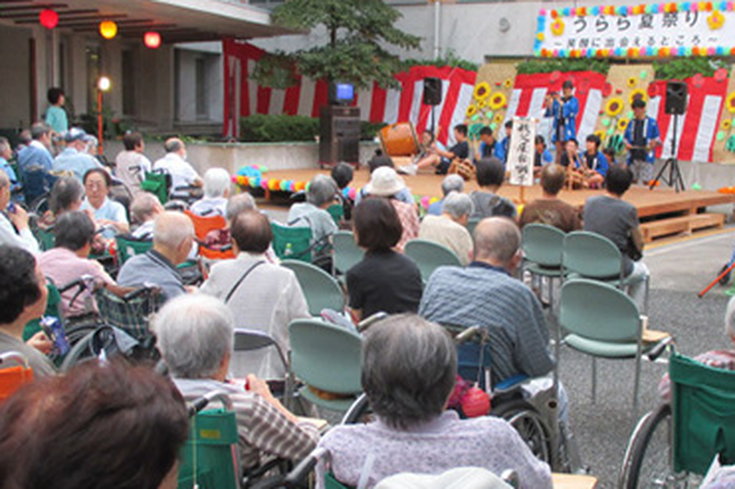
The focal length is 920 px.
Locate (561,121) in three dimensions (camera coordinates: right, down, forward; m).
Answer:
(3.28, -2.08, 15.36)

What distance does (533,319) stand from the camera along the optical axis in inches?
143

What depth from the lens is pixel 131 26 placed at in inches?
674

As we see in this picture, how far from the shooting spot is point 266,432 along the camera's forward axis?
2.81m

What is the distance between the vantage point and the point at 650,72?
15.1m

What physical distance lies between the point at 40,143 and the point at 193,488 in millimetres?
8051

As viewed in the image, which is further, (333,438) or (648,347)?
(648,347)

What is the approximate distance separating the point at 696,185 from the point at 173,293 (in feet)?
39.0

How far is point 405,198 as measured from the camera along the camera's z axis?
291 inches

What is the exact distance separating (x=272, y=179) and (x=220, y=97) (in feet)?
28.0

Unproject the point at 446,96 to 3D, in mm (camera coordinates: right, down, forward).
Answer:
(1531, -2863, 17695)

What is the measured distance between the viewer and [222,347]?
2.86m

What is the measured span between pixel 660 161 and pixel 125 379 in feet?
47.7

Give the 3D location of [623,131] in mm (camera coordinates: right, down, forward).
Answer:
(4324, -1916, 15264)

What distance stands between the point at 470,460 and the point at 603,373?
376 cm

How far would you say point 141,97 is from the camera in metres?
20.2

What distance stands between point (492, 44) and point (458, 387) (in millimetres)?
15245

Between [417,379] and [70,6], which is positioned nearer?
[417,379]

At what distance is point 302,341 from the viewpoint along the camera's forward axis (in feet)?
11.8

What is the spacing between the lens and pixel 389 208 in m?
4.28

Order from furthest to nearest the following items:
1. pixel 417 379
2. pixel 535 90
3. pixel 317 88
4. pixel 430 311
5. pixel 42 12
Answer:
pixel 317 88 > pixel 535 90 > pixel 42 12 > pixel 430 311 > pixel 417 379

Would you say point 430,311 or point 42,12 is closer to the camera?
point 430,311

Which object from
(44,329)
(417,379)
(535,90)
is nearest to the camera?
(417,379)
